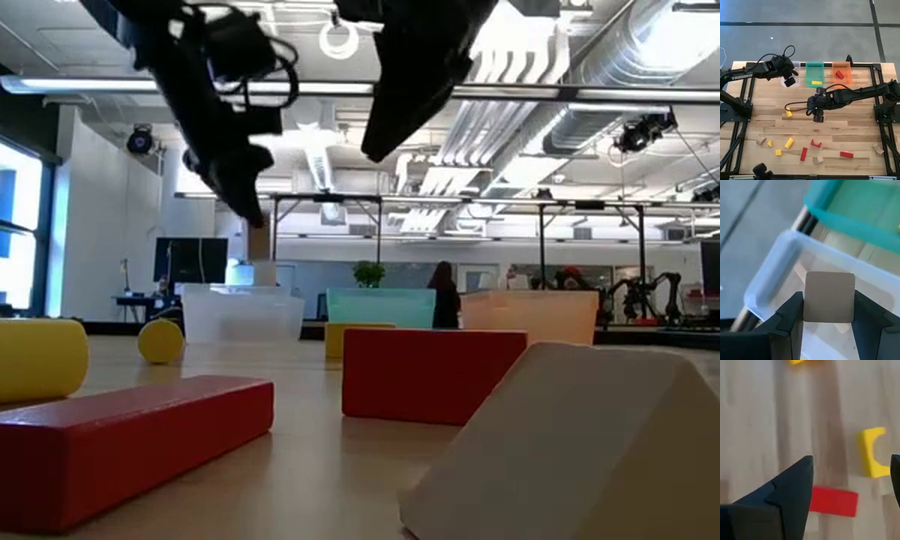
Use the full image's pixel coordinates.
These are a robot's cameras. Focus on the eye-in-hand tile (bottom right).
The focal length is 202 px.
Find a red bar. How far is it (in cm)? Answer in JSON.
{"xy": [834, 500], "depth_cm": 25.1}
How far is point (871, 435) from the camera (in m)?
0.250
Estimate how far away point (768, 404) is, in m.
0.256
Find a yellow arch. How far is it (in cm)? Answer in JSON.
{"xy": [868, 454], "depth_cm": 24.5}
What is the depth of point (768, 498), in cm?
6.2
